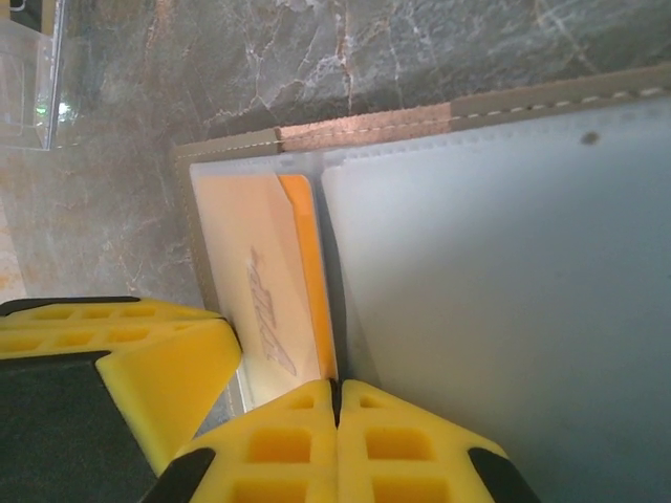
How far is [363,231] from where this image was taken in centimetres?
9.0

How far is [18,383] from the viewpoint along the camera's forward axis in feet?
0.282

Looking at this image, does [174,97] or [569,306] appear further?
[174,97]

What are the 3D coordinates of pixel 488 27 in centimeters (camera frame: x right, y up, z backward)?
(2.4, 3.5, -6.5)

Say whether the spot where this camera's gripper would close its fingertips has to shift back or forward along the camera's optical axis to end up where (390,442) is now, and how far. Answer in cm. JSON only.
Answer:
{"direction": "back", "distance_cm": 2.3}

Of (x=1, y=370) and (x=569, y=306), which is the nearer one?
(x=569, y=306)

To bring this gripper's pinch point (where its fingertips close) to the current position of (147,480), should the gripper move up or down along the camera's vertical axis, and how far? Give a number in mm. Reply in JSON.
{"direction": "down", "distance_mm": 22}

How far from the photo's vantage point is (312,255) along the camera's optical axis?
0.100 metres

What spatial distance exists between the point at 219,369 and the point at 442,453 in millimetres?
76

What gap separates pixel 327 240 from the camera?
0.322 ft

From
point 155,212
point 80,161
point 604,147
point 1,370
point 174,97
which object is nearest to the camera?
point 604,147

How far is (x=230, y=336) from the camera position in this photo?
126 millimetres

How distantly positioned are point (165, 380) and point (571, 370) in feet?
0.297

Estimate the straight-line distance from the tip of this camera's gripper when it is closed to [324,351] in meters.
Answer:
0.014

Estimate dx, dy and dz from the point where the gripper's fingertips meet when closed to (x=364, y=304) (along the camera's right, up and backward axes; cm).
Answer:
(0.5, 2.2, -0.1)

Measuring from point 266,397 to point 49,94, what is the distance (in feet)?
0.797

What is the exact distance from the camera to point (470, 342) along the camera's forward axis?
0.078m

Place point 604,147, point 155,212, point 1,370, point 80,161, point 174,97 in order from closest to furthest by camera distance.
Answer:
point 604,147 < point 1,370 < point 174,97 < point 155,212 < point 80,161

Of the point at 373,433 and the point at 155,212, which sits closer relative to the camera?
the point at 373,433

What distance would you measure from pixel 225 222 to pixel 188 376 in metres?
0.047

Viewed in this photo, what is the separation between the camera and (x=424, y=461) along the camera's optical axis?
0.061m

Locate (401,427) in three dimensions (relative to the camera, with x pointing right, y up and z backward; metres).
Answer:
(0.010, -0.031, -0.070)

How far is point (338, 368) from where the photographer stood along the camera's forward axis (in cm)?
10.4

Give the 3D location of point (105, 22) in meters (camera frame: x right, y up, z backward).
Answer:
(-0.098, 0.094, -0.170)

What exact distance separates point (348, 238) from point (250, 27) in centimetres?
6.2

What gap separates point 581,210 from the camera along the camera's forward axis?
0.061m

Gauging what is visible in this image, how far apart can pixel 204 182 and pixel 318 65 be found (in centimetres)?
6.1
